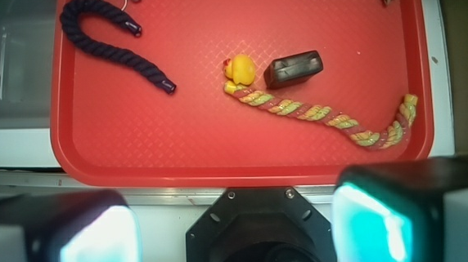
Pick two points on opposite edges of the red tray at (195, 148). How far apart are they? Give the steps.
Physical size ≈ 41.6 cm
Opposite edges: (53, 54), (426, 49)
Size in pixels = √((426 − 53)² + (54 − 49)²) = 373 px
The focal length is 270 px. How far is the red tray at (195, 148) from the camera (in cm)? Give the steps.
Distance = focal length × physical size / size in pixels = 270 × 41.6 / 373 = 30.1 cm
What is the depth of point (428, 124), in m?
0.287
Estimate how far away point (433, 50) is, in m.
0.315
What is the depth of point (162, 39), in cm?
30.2
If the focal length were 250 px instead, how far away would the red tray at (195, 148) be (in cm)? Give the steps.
Distance = focal length × physical size / size in pixels = 250 × 41.6 / 373 = 27.9 cm
